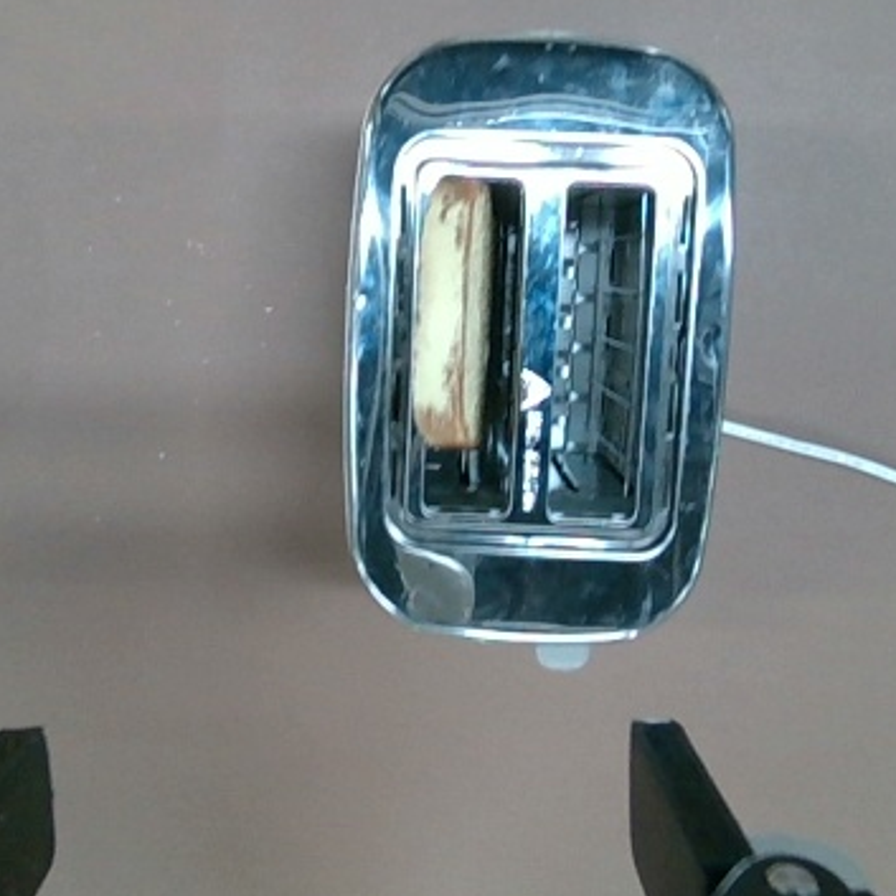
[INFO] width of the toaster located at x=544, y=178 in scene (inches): 6
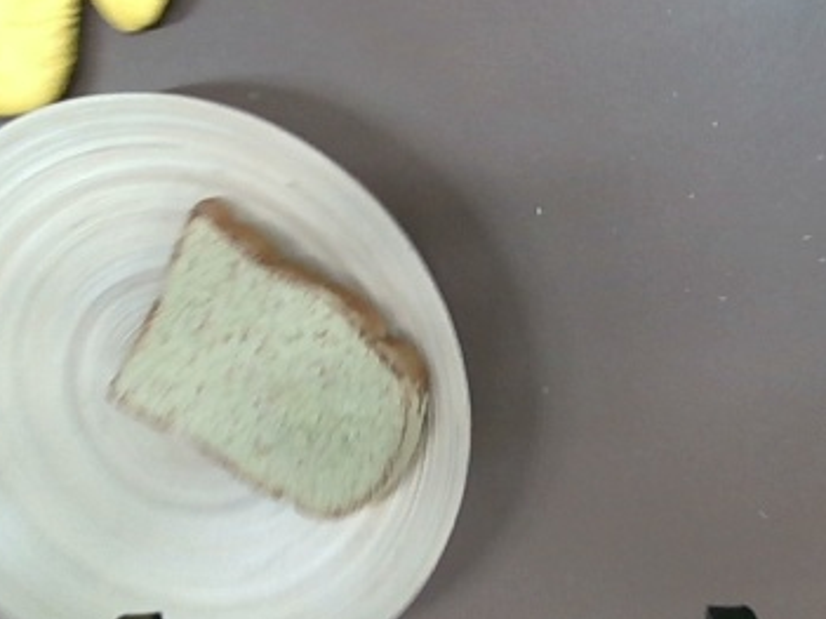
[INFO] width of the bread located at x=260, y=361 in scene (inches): 5
